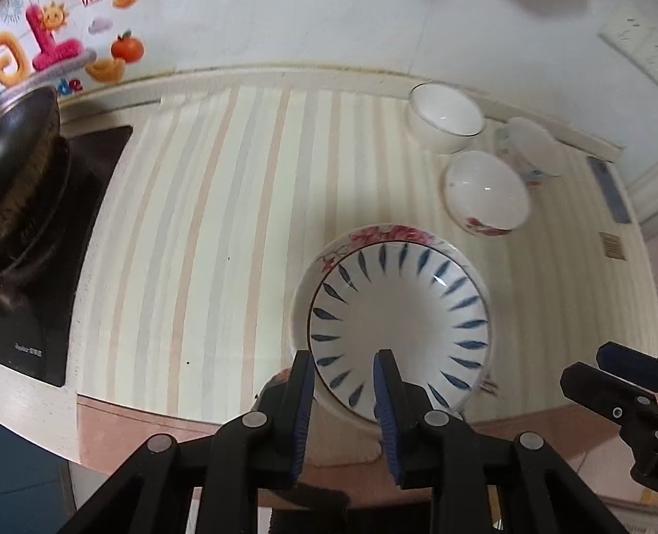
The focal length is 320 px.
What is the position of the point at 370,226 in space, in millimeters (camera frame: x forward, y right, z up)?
(320, 42, 41)

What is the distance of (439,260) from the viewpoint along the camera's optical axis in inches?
12.44

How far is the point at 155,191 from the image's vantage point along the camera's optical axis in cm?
37.1

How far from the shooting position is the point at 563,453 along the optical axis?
27.8 cm

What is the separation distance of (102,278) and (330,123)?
37.6 cm

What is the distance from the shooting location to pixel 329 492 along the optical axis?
26.2 centimetres

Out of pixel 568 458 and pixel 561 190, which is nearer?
pixel 568 458

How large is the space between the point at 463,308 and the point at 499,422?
0.484 feet

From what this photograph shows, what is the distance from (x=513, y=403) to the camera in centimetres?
30.4

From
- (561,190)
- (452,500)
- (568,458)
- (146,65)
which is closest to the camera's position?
(452,500)

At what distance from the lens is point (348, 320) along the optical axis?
0.30 meters

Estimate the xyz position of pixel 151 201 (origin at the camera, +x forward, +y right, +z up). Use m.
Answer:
(0.366, -0.234, 0.088)

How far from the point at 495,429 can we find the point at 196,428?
1.082 ft

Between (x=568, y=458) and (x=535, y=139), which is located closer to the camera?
(x=568, y=458)

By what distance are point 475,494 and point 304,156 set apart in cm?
40.9

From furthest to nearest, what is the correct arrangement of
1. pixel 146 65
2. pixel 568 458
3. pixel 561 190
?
pixel 561 190, pixel 146 65, pixel 568 458

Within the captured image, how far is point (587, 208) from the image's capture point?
0.42m

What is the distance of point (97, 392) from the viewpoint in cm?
27.5

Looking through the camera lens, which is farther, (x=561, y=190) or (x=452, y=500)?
(x=561, y=190)

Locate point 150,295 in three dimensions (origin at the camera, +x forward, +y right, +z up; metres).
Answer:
(0.323, -0.205, -0.031)

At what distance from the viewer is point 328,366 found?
277 mm

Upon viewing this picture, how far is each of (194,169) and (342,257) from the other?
244 mm

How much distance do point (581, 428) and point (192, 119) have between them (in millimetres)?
730
